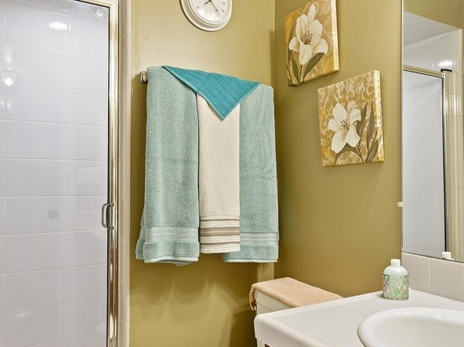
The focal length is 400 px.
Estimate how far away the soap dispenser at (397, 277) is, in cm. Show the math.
Edge pixels: (395, 258), (394, 300)
Actual size ≈ 12.1 cm
Size in pixels = √((395 − 394)² + (300 − 258)²) = 42 px
Depth = focal length × actual size / size in pixels = 400 × 12.1 / 42 = 115.2 cm
